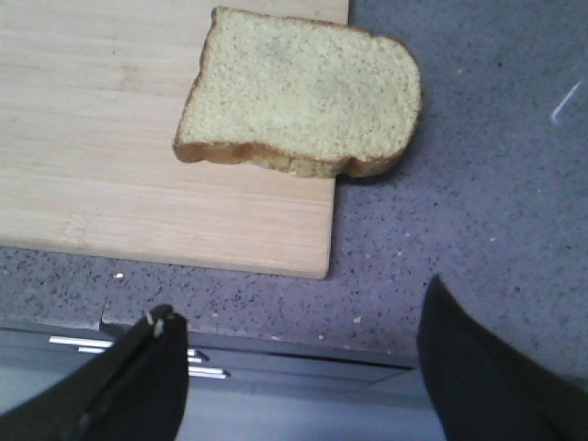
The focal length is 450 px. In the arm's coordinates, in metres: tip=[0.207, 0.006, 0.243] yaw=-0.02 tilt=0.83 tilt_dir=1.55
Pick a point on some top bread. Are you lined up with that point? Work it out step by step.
Top bread: pixel (300, 96)
Going straight down, the gripper lands at: (302, 387)
Offset right in the image ≈ 0.002 m
Offset up in the image ≈ 0.164 m
Image right, in the arm's axes = (cos(yaw), sin(yaw)) = (cos(-0.02), sin(-0.02)) = (1.000, -0.020)
Image up, in the arm's axes = (-sin(yaw), cos(yaw)) = (0.020, 1.000)
Move = offset right × image right + offset up × image up = 0.002 × (1.000, -0.020) + 0.164 × (0.020, 1.000) = (0.005, 0.164) m
Target = tip + move = (0.207, 0.006) + (0.005, 0.164) = (0.212, 0.170) m
Length of the move = √(0.005² + 0.164²) = 0.164 m
Lined up (within 0.02 m)? 0.164 ≥ 0.02, so no
